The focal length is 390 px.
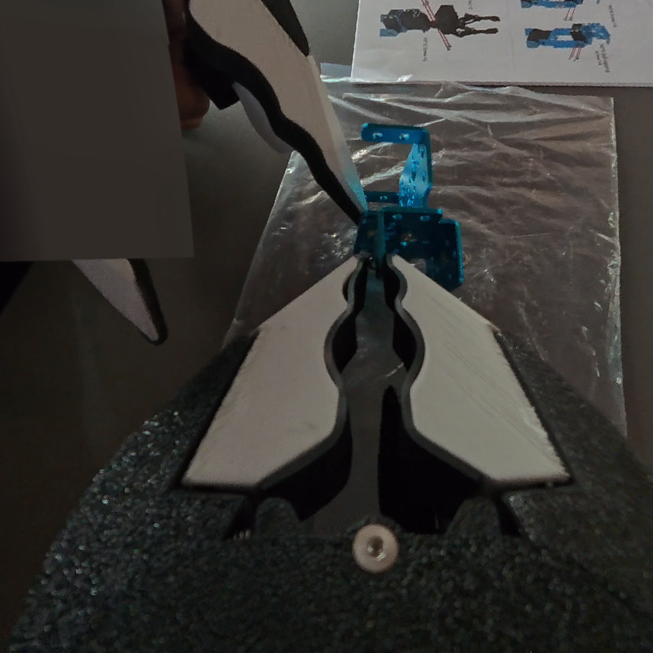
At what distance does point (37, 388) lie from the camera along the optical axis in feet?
0.649

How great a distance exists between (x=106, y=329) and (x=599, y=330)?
0.747 ft

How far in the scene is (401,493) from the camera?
0.156 m

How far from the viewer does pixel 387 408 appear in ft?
0.550

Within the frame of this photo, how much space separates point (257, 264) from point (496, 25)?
0.731 ft

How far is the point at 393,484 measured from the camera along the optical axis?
158 mm

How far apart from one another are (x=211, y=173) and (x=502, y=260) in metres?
0.165

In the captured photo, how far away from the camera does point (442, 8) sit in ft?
0.795

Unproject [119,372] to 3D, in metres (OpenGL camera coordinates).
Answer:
(-0.091, -0.020, -0.194)

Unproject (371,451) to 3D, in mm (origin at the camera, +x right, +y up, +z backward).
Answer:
(20, -51, -163)

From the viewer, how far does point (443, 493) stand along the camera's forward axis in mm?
71

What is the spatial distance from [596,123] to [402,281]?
0.607 ft

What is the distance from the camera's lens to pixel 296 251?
20.0cm

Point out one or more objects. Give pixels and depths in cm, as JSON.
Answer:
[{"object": "blue bracket assembly", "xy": [419, 244], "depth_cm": 14.7}]

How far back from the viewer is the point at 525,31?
0.226 metres
